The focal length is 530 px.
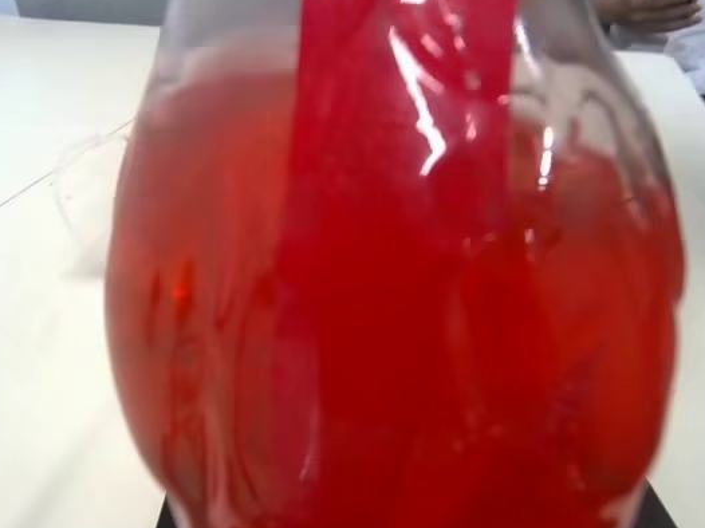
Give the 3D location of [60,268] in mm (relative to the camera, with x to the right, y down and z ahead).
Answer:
(-132, 2, 233)

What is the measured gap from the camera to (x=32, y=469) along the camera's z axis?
15.4 centimetres

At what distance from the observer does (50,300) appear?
0.216 metres

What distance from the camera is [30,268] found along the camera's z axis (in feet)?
0.762

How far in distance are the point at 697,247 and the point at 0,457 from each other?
31.0 centimetres

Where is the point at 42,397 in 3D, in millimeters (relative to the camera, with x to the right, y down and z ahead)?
(-107, 46, 176)

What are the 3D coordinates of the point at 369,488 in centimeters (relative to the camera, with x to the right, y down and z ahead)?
(0.3, 3.8, 9.0)

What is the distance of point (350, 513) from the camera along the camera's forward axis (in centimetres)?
8.7

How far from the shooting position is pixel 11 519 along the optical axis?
0.466 feet

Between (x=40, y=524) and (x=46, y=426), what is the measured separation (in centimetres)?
3.4

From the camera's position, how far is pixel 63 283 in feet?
0.737

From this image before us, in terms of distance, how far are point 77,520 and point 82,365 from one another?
6.1 cm

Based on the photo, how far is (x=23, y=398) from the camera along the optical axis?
0.175 meters

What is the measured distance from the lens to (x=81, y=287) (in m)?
0.223

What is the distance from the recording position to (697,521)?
15.5 cm

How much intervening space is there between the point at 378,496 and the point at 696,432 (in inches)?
5.68
